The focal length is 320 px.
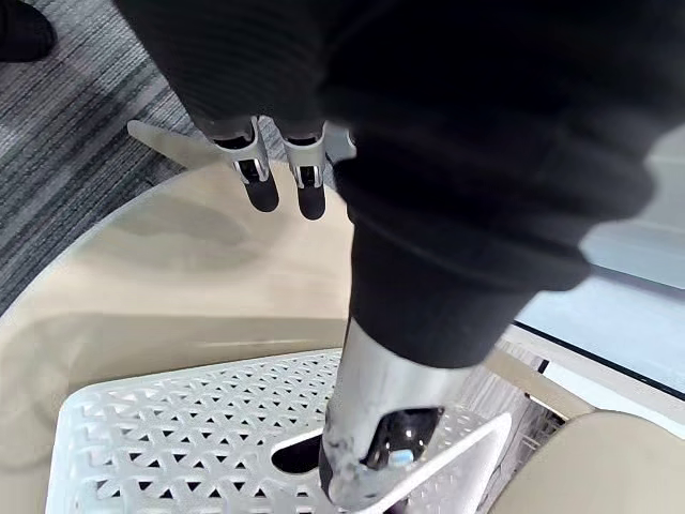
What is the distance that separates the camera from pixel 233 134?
0.350 ft

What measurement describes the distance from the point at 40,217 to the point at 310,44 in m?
0.668

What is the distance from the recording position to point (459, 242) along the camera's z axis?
0.173 ft

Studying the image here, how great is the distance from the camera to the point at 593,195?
5.0 centimetres

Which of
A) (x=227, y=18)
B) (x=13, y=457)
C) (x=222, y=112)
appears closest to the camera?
(x=227, y=18)

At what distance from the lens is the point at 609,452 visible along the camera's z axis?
28.9cm

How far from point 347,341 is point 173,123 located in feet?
2.087

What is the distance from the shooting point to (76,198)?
0.525m

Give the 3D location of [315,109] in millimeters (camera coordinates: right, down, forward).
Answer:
(-7, -32, 66)

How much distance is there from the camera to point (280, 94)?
0.212ft

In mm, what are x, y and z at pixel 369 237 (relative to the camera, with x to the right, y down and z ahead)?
(4, -6, 64)

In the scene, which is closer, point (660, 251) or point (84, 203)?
point (660, 251)

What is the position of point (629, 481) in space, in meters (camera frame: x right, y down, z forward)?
(0.246, 0.188, 0.279)

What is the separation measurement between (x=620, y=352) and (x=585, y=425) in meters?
0.158

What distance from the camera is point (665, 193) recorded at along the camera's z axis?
0.294m

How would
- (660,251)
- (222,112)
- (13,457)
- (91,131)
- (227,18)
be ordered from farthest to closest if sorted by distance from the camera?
(91,131) → (660,251) → (13,457) → (222,112) → (227,18)

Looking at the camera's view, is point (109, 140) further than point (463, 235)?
Yes

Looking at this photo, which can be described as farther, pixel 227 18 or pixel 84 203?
pixel 84 203

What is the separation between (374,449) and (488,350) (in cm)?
4.3

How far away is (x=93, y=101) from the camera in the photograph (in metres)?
0.512

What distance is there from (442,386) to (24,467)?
0.676ft

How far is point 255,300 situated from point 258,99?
167 millimetres

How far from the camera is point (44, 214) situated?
50.8cm
